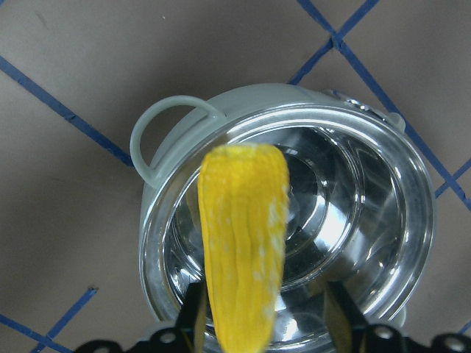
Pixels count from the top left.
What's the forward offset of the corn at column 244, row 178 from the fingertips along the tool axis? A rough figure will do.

2 inches

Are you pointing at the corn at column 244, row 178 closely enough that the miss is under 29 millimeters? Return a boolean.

False

